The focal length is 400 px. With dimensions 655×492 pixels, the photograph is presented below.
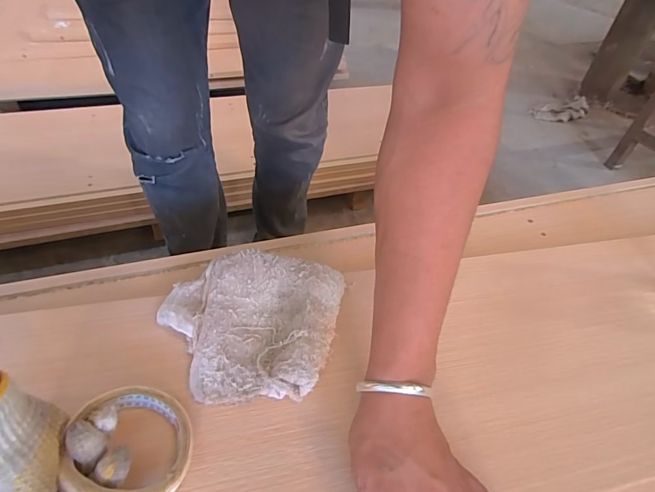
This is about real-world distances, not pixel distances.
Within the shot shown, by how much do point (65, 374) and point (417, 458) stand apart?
0.323 m

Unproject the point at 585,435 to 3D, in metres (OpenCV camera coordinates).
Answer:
(0.246, 0.180, 0.377)

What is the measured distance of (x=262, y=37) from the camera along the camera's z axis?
23.40 inches

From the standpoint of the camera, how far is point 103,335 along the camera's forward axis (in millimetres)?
413

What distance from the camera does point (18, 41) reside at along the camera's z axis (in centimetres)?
117.4

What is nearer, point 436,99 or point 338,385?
point 436,99

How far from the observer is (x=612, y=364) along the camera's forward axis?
0.444 meters

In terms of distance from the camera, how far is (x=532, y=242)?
1.985ft

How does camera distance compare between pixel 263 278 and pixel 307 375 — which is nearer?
pixel 307 375

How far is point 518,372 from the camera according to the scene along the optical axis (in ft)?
1.381

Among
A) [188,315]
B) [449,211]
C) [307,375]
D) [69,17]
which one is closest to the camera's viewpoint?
[449,211]

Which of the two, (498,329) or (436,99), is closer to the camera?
(436,99)

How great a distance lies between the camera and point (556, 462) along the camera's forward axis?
1.170 feet

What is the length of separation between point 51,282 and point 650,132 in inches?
65.25

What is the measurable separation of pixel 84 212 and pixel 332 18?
2.223 ft

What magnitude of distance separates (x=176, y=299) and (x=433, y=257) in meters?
0.277

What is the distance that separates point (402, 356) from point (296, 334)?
13.5 centimetres

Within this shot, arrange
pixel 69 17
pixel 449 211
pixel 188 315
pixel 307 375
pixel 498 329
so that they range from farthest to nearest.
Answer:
pixel 69 17
pixel 498 329
pixel 188 315
pixel 307 375
pixel 449 211

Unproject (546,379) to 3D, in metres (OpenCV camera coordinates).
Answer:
(0.231, 0.141, 0.418)

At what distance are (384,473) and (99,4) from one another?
0.579 meters

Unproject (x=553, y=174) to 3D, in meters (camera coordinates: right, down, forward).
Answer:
(0.831, -0.262, 1.453)

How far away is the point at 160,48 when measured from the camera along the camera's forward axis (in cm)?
50.8

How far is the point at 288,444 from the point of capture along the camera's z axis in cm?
35.0
